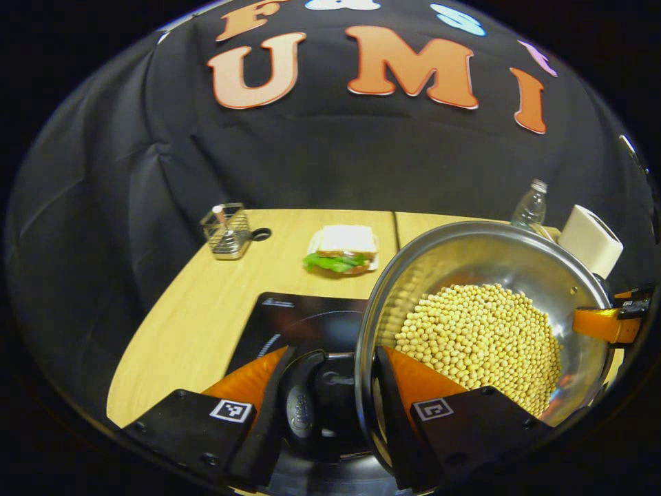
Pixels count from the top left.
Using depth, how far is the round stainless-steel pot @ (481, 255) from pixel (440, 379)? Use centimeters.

18.0 centimeters

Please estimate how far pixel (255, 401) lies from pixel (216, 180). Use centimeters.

71.8 centimeters

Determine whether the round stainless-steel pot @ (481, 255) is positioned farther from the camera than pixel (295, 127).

No

